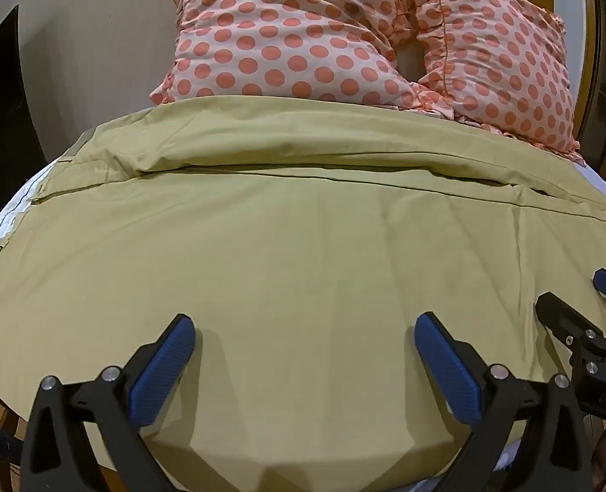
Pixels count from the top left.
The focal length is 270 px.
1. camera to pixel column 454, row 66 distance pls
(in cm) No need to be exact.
33
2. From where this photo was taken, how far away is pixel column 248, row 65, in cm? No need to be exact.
32
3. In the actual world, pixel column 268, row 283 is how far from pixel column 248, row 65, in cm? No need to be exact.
34
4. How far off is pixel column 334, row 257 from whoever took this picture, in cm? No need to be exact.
15
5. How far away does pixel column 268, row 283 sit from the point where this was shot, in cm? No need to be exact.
14
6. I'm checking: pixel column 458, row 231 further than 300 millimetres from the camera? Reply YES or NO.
NO
